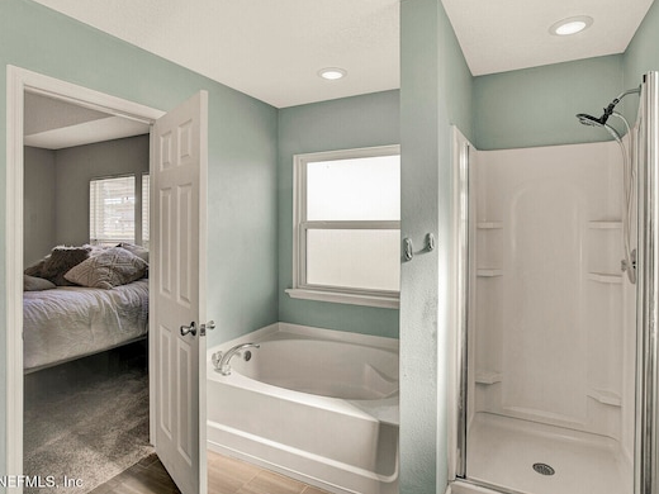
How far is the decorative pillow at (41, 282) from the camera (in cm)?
368.6
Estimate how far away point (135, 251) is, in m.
4.26
